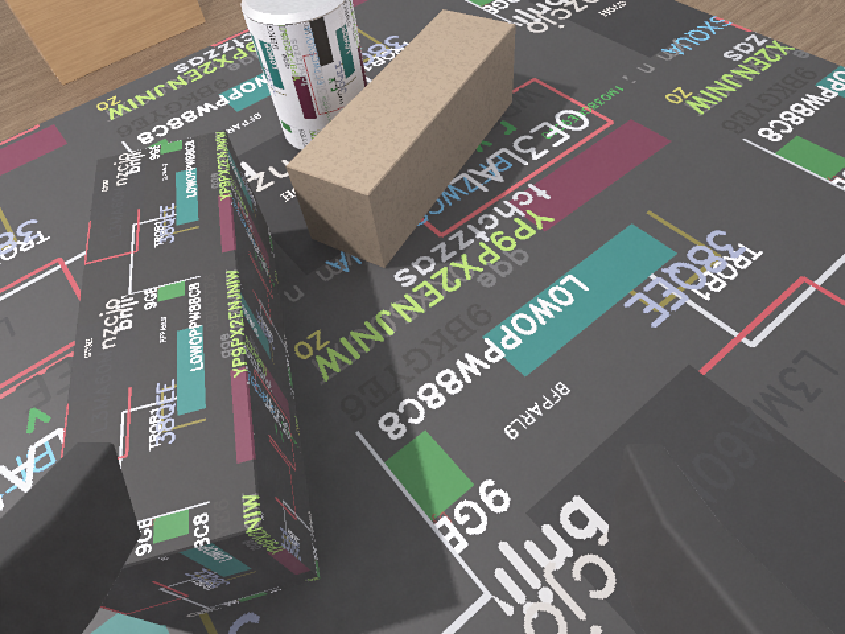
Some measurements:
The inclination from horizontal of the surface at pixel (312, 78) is 90°.
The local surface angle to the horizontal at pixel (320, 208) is 90°.
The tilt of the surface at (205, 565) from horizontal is 90°.
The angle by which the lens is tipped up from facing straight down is 35°.
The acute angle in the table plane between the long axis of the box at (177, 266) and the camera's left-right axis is 75°.
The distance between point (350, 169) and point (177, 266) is 117 mm.
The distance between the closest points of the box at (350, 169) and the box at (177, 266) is 27 mm.
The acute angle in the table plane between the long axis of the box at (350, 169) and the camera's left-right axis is 60°.
